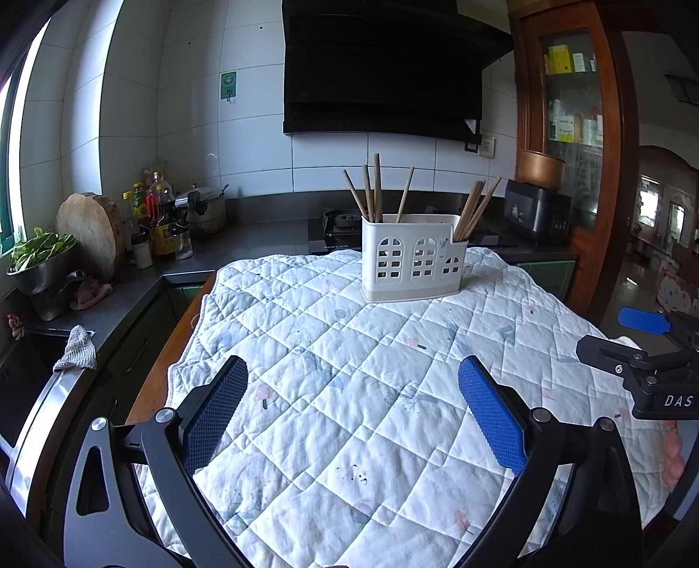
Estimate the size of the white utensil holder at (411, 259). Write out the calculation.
Actual size ~ 15.9 cm
Edges: (414, 214), (414, 299)
Size in the image = 299 - 214 = 85 px
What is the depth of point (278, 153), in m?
1.05
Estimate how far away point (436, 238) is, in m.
0.44
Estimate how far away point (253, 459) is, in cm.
20.8
